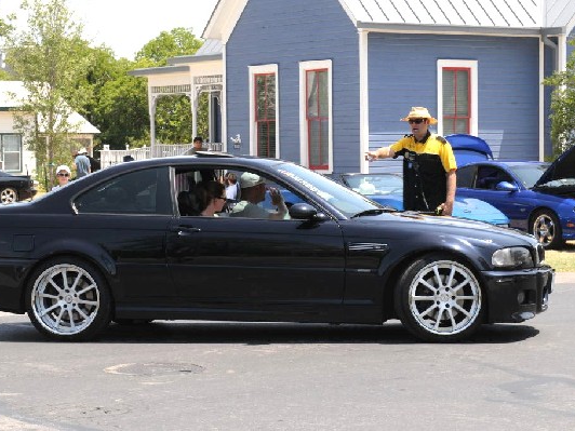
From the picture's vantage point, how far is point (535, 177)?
2228 cm

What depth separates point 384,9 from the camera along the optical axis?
27976mm

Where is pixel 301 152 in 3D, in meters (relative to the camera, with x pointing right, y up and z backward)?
(0.29, 1.36, -29.18)

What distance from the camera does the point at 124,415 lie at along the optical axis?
7.46 m

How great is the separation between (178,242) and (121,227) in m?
0.49

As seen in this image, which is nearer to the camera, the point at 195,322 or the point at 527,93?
the point at 195,322

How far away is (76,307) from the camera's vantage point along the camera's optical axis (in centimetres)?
1054

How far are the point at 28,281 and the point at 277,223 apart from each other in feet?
6.69

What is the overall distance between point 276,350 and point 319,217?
1.08 metres

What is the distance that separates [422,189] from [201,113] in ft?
182

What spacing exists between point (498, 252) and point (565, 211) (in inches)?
434

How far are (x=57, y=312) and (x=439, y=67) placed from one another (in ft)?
62.2

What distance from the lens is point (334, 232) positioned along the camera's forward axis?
33.5 ft

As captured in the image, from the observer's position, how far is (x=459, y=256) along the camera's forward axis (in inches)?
396

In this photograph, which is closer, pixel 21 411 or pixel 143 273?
pixel 21 411

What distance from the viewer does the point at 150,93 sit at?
38.7 metres

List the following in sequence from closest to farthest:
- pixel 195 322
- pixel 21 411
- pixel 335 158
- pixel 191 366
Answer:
pixel 21 411
pixel 191 366
pixel 195 322
pixel 335 158

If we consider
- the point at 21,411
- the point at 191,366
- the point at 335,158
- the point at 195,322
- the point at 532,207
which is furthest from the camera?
the point at 335,158

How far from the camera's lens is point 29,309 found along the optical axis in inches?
417

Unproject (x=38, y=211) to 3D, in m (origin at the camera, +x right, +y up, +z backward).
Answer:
(-2.00, 0.03, -10.75)

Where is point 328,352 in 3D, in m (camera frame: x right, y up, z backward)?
(0.30, -1.00, -9.78)

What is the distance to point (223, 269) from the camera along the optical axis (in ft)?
33.9
